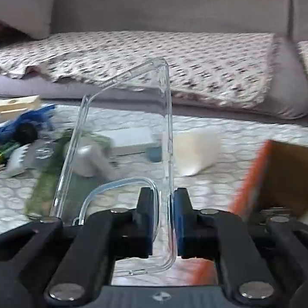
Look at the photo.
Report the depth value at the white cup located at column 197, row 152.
0.373 meters
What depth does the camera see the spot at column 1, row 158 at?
0.424 meters
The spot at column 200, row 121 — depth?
0.502 meters
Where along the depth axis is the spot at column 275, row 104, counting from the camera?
0.793 meters
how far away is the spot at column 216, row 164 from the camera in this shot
0.409 meters
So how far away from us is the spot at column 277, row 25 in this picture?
1.260 meters
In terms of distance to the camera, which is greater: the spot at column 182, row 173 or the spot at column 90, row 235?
the spot at column 182, row 173
